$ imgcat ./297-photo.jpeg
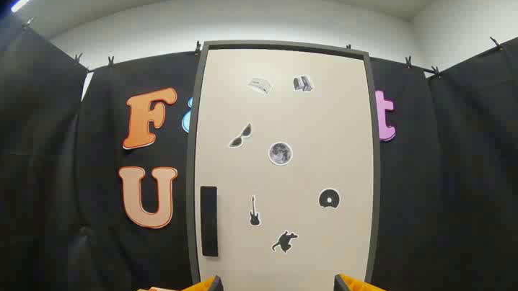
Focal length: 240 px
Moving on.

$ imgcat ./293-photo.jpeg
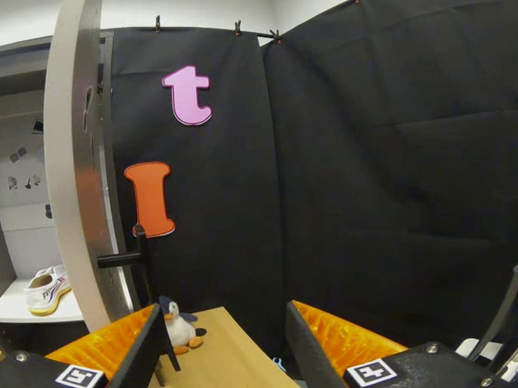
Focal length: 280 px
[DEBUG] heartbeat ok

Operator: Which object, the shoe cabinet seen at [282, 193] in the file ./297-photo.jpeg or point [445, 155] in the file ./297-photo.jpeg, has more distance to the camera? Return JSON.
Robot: {"result": "point [445, 155] in the file ./297-photo.jpeg"}
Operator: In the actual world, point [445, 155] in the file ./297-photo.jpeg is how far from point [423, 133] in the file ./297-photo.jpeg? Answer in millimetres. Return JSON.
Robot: {"result_mm": 184}
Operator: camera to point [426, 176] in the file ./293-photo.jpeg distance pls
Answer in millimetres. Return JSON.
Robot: {"result_mm": 753}
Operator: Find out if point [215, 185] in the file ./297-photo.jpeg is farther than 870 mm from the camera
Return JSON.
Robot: {"result": false}
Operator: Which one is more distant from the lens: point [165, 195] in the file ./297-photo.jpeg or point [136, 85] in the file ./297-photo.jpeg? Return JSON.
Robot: {"result": "point [136, 85] in the file ./297-photo.jpeg"}
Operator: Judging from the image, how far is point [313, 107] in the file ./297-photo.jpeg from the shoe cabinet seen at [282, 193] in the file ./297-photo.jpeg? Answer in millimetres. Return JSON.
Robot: {"result_mm": 204}
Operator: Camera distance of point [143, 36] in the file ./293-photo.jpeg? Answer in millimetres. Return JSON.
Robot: {"result_mm": 969}
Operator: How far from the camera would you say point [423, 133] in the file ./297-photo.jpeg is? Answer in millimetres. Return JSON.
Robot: {"result_mm": 1051}
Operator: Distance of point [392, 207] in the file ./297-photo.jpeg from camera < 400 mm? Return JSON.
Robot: {"result": false}
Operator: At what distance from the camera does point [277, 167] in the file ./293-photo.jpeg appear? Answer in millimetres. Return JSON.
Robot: {"result_mm": 1280}
